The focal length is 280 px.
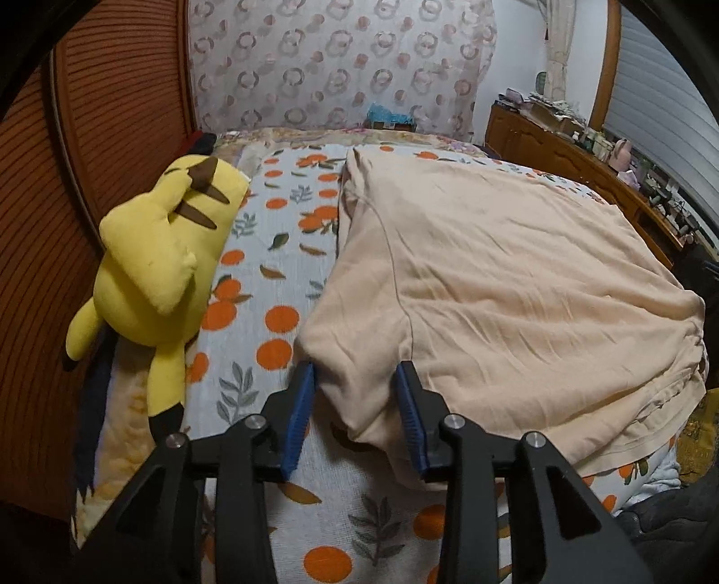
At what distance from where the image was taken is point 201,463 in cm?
6.1

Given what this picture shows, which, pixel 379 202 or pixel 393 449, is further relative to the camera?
pixel 379 202

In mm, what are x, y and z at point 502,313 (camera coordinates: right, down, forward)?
(94, 10, 160)

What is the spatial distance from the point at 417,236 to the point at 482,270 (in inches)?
2.05

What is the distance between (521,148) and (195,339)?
221.6 centimetres

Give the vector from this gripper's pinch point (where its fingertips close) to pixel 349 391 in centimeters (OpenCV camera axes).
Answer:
(-0.3, 0.6, -1.5)

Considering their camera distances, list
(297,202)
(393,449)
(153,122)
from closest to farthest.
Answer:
(393,449), (297,202), (153,122)

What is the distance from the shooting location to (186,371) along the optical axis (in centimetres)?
37.0

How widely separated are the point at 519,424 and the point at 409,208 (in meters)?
0.169

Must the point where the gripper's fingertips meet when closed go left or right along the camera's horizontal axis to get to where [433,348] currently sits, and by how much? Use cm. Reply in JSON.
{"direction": "right", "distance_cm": 4.0}

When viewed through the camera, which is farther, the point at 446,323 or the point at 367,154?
the point at 367,154

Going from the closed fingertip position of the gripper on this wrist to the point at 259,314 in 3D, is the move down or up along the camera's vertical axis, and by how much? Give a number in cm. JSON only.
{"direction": "up", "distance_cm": 2.5}

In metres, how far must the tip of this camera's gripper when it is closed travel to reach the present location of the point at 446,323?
0.059

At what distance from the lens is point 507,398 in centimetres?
12.0

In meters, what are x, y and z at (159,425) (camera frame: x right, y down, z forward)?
(-0.276, 0.177, 0.283)

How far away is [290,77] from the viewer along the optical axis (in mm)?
1426

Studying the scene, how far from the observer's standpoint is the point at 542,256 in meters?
0.215

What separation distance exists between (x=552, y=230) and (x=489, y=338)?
0.687 ft

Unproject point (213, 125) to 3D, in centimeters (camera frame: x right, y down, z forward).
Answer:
(-107.5, -130.2, 156.5)

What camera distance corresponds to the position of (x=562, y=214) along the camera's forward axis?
287 mm

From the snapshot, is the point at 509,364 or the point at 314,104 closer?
the point at 509,364

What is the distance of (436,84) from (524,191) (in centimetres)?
195.6

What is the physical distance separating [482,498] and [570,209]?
1.396 ft

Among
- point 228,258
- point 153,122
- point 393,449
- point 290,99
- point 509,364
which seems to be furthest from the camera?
point 290,99

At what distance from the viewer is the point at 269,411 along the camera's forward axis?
0.087 m

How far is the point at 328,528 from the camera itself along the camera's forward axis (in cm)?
9.1

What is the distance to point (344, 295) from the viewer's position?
15.0 cm
